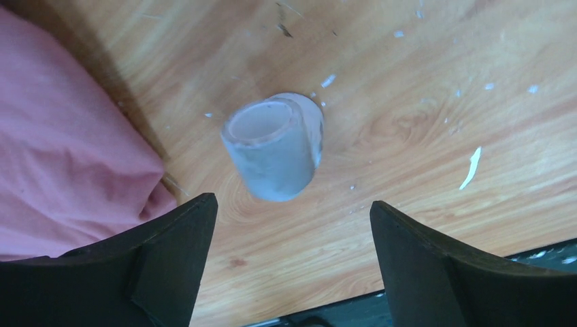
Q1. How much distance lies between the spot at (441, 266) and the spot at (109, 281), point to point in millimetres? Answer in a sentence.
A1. The spot at (441, 266) and the spot at (109, 281) are 80 millimeters apart.

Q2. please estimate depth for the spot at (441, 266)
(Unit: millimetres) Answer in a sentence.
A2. Relative to the camera, the spot at (441, 266) sits at a depth of 75 millimeters.

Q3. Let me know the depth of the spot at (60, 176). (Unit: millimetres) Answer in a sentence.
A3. The photo places the spot at (60, 176) at a depth of 168 millimeters.

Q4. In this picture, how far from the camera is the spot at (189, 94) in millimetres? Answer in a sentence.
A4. The camera's distance to the spot at (189, 94) comes out to 159 millimeters.

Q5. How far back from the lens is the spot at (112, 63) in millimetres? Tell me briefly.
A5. The depth of the spot at (112, 63) is 150 millimeters.

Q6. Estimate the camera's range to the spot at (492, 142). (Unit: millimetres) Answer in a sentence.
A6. From where the picture was taken, the spot at (492, 142) is about 165 millimeters away.

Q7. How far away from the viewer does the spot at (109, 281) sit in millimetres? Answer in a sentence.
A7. Along the camera's viewing axis, the spot at (109, 281) is 66 millimeters out.

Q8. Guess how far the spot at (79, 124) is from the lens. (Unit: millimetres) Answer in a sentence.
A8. Relative to the camera, the spot at (79, 124) sits at a depth of 141 millimeters.

